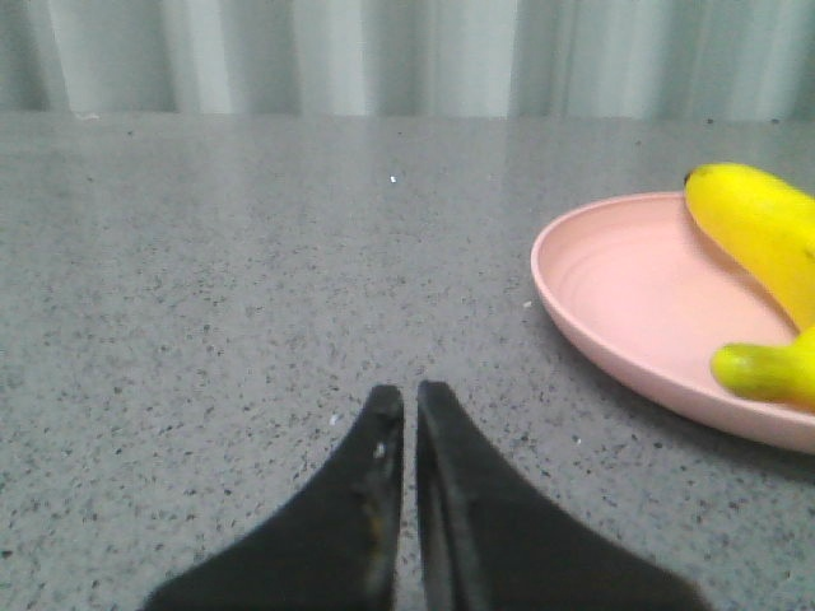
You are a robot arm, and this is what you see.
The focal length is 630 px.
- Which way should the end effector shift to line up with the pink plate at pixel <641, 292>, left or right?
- Right.
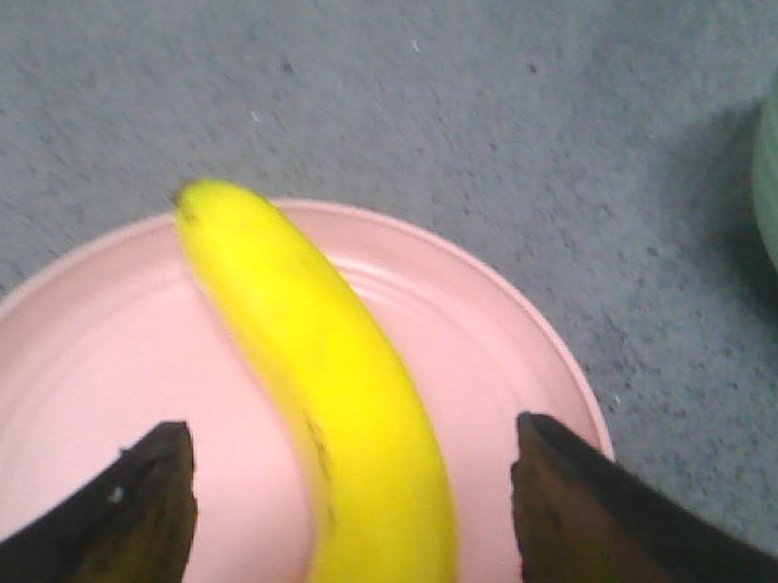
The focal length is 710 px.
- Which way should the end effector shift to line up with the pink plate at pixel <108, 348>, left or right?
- Left.
